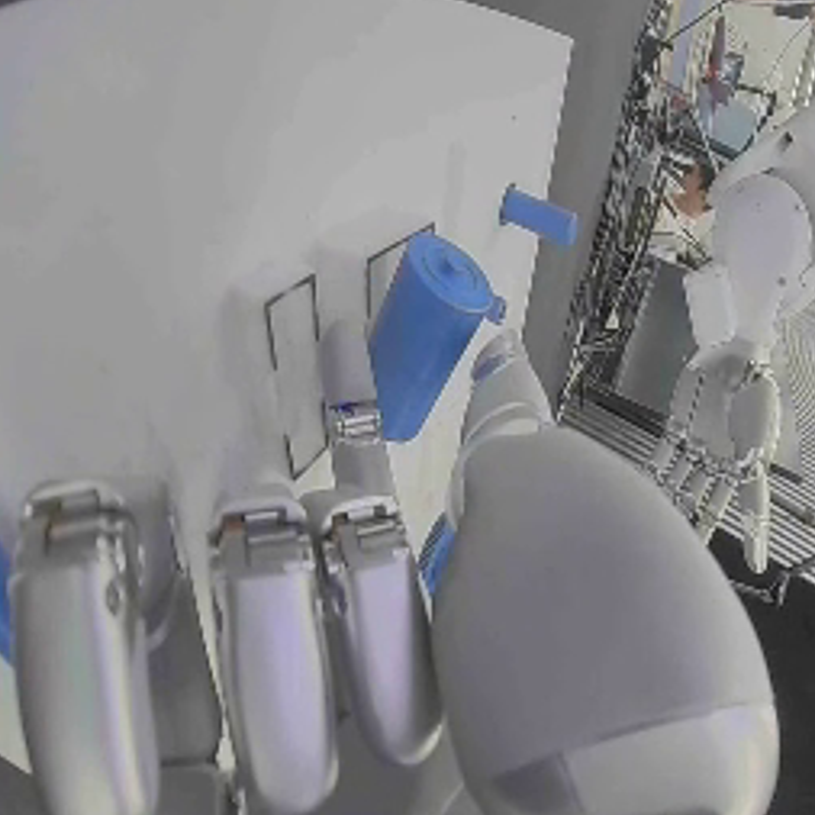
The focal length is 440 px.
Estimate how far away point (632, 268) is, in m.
0.732
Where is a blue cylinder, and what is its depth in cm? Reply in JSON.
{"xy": [439, 294], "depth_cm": 13.0}
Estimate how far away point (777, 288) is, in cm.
29.9
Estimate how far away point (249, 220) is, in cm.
9.6
